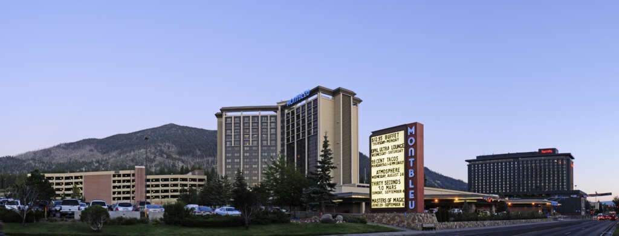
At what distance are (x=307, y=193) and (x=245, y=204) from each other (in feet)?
88.8

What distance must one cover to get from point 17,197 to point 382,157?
123 ft

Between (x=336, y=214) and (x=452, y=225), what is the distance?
50.2 feet

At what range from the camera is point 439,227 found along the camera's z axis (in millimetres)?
63688

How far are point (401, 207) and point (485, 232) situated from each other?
9050mm

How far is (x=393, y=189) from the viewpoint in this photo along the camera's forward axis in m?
60.7

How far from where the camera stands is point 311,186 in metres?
77.8

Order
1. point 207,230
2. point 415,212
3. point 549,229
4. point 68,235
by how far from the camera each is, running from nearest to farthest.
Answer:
point 68,235 → point 207,230 → point 415,212 → point 549,229

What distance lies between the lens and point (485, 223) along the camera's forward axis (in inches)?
3081

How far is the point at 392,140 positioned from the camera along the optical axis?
61.3 meters

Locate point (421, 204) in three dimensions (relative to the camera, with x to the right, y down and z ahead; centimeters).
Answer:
(1196, 927, 5803)

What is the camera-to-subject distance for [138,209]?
221 feet

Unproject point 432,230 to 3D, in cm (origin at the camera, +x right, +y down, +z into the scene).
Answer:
(1352, 1236, 5947)

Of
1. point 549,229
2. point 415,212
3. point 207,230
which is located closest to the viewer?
point 207,230

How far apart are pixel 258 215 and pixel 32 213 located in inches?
777

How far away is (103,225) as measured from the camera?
150 ft

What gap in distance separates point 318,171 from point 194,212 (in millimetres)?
26005

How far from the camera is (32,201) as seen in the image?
152 feet

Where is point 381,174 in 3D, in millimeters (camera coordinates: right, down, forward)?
(8386, 6526, 62812)

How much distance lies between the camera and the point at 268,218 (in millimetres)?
53219

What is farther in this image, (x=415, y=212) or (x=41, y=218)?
(x=415, y=212)

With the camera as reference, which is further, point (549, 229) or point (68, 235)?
point (549, 229)

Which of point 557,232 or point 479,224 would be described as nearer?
point 557,232
